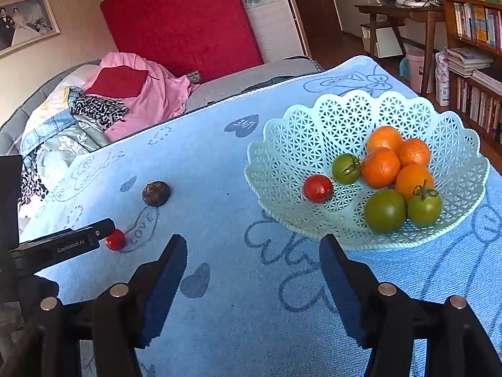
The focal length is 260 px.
I'm about to grab the red cherry tomato near 317,188. How wide is it, in centimetres?
=> 2.8 centimetres.
Could you check which is nearer to the camera, the larger green tomato near 384,214 or the dark brown wrinkled fruit near 157,193?
=> The larger green tomato.
closest to cam between the red cherry tomato near 317,188 and the pale lattice basket?
=> The red cherry tomato.
